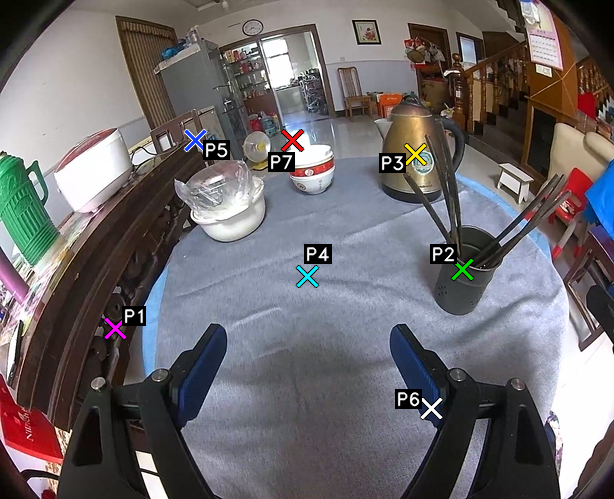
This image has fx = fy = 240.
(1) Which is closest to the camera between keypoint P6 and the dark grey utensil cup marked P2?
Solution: Keypoint P6 sits closer.
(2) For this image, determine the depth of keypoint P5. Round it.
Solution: 76 centimetres.
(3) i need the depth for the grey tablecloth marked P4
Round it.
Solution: Depth: 39 centimetres.
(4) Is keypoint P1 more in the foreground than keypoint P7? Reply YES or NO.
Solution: YES
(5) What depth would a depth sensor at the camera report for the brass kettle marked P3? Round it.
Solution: It's 40 centimetres away.
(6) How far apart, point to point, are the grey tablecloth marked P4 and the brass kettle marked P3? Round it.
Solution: roughly 33 centimetres
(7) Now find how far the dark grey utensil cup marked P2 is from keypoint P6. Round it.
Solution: Approximately 22 centimetres.
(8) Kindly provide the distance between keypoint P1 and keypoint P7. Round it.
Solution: Estimated: 349 centimetres.
